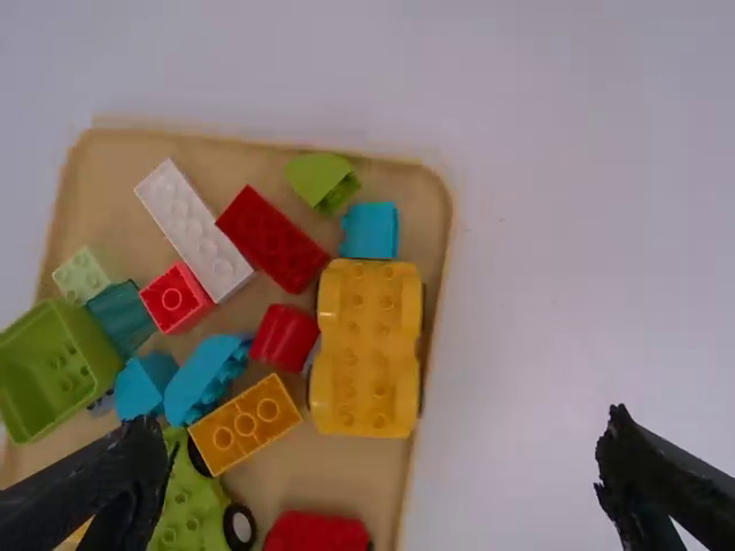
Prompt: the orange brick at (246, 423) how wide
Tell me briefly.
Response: Best guess: 3.3 centimeters.

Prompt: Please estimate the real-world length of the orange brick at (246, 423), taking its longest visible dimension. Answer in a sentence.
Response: That's around 6.4 centimeters.

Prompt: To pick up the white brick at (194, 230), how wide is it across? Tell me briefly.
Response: 3.3 centimeters

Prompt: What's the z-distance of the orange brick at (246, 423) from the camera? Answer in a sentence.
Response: It's 26.2 centimeters away.

